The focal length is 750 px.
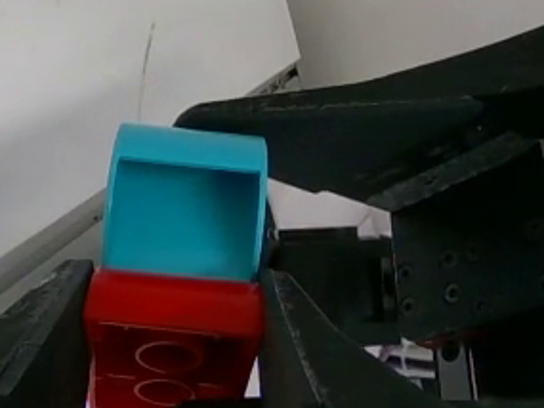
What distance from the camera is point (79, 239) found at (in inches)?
18.21

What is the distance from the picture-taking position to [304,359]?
0.096m

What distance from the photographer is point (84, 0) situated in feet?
1.545

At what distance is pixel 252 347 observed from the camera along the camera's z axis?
0.446 ft

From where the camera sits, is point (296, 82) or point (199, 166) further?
point (296, 82)

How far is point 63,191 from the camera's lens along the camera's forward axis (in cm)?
44.6

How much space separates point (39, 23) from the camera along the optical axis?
434 millimetres

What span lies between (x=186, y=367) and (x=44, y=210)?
31.4 cm

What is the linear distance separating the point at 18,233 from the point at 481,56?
0.306 m

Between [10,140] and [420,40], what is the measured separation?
438 mm

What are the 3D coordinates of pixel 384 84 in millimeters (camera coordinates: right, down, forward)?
(26, -28, 178)

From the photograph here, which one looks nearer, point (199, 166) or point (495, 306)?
point (199, 166)

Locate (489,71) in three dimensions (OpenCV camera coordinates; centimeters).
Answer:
(4.9, -3.0, 17.6)

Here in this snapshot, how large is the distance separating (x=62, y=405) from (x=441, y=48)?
65.3 cm

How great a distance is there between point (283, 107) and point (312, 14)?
1.995ft

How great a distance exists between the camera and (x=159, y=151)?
0.486ft

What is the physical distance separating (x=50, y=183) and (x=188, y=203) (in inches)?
12.18

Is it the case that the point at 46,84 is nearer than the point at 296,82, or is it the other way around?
the point at 46,84

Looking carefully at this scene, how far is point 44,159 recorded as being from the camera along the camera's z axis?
43.3cm

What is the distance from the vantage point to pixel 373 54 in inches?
29.42

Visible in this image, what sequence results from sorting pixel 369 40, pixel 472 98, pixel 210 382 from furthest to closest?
pixel 369 40, pixel 472 98, pixel 210 382

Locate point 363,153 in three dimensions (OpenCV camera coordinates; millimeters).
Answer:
(23, -13, 191)

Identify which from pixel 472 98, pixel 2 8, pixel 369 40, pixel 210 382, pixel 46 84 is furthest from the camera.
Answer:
pixel 369 40
